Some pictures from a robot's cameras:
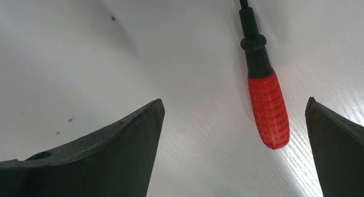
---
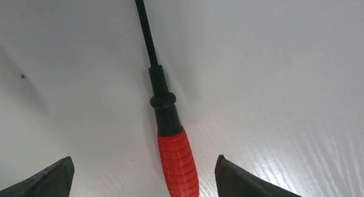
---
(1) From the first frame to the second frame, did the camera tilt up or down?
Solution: up
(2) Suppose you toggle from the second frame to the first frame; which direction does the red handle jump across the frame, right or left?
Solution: right
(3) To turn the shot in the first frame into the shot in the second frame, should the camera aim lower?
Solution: no
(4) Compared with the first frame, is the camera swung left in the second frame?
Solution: no
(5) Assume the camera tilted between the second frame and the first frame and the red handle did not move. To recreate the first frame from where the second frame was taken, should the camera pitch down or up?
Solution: down
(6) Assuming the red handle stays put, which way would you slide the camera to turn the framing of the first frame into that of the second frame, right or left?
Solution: right
